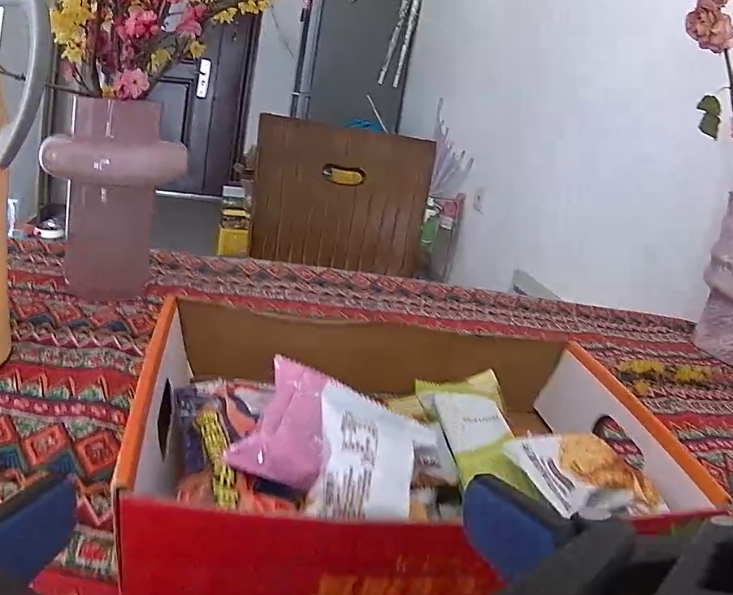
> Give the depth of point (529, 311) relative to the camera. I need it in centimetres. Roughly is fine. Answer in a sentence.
The scene depth at point (529, 311) is 83 centimetres.
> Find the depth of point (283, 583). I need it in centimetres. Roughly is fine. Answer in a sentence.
Looking through the camera, point (283, 583) is about 24 centimetres away.
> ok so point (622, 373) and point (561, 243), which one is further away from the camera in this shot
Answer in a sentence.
In this photo, of point (622, 373) and point (561, 243), the more distant one is point (561, 243).
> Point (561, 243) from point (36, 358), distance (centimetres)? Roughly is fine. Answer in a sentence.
The straight-line distance between point (561, 243) and point (36, 358) is 144 centimetres.
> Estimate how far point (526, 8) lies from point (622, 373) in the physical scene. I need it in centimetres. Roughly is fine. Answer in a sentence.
The actual distance between point (622, 373) and point (526, 8) is close to 161 centimetres.
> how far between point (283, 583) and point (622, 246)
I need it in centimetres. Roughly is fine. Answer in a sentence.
The estimated distance from point (622, 246) to point (283, 583) is 129 centimetres.
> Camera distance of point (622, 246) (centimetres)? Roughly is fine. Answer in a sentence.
In camera coordinates, point (622, 246) has a depth of 134 centimetres.
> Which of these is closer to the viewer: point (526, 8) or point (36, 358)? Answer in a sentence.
Looking at point (526, 8) and point (36, 358), the camera sits closer to point (36, 358).
